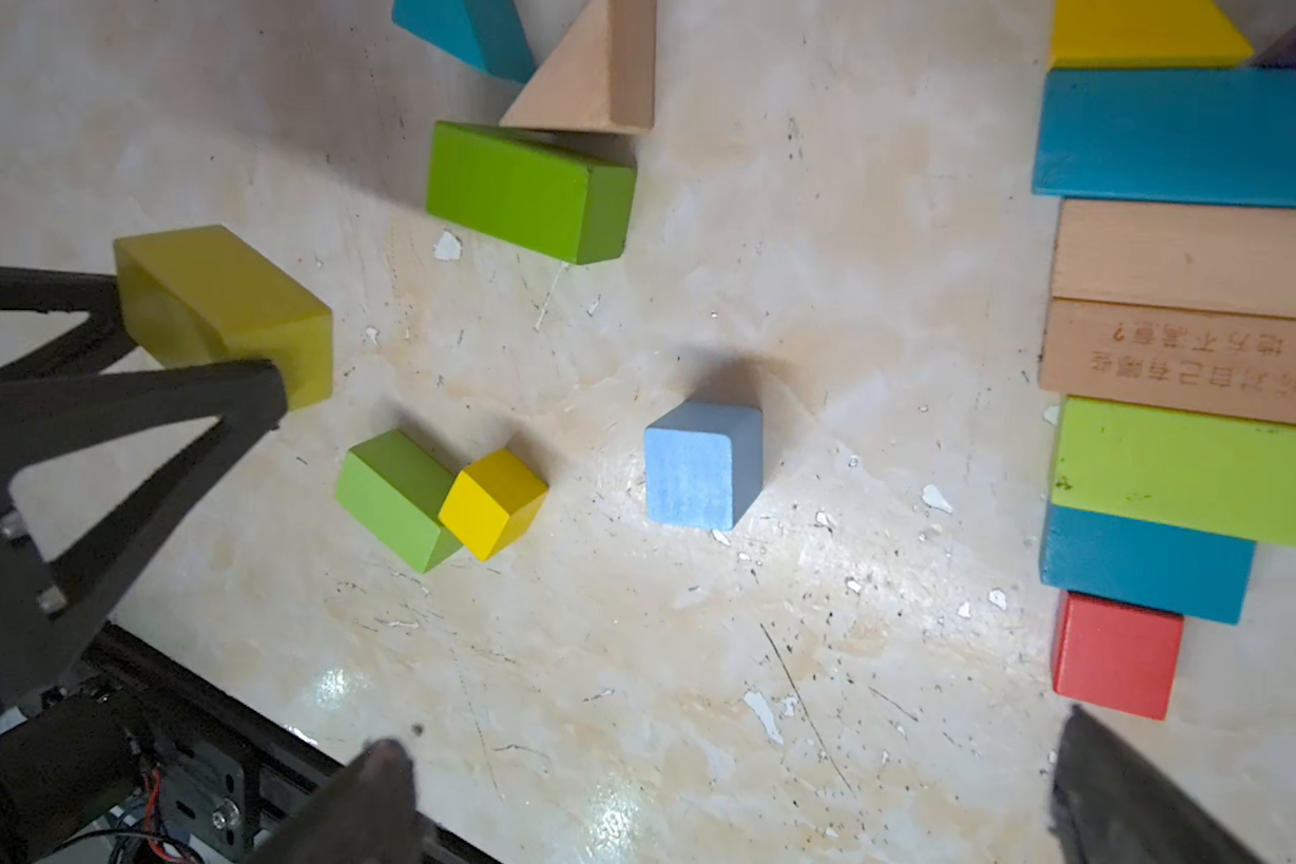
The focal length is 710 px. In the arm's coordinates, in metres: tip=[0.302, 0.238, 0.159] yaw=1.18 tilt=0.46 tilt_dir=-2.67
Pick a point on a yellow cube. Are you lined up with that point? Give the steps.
Yellow cube: at (209, 305)
Going straight down, the gripper lands at: (902, 462)
Offset right in the image: about -0.174 m
Offset up in the image: about 0.049 m
Image right, in the arm's axes = (cos(yaw), sin(yaw)) = (cos(1.18), sin(1.18)) = (0.381, 0.925)
Image up, in the arm's axes = (-sin(yaw), cos(yaw)) = (-0.925, 0.381)
Move = offset right * image right + offset up * image up = -0.174 * (0.381, 0.925) + 0.049 * (-0.925, 0.381) = (-0.112, -0.142) m
Goal = tip + move = (0.302, 0.238) + (-0.112, -0.142) = (0.190, 0.096) m
Length of the move = sqrt((-0.112)^2 + (-0.142)^2) = 0.181 m
Lined up (within 0.02 m)? 0.181 >= 0.02, so no
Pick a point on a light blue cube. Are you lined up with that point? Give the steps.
Light blue cube: at (701, 446)
Going straight down, the gripper lands at: (902, 462)
Offset right in the image: about -0.058 m
Offset up in the image: about 0.006 m
Image right, in the arm's axes = (cos(yaw), sin(yaw)) = (cos(1.18), sin(1.18)) = (0.381, 0.925)
Image up, in the arm's axes = (-sin(yaw), cos(yaw)) = (-0.925, 0.381)
Move = offset right * image right + offset up * image up = -0.058 * (0.381, 0.925) + 0.006 * (-0.925, 0.381) = (-0.028, -0.051) m
Goal = tip + move = (0.302, 0.238) + (-0.028, -0.051) = (0.274, 0.187) m
Length of the move = sqrt((-0.028)^2 + (-0.051)^2) = 0.058 m
Lined up (within 0.02 m)? 0.058 >= 0.02, so no
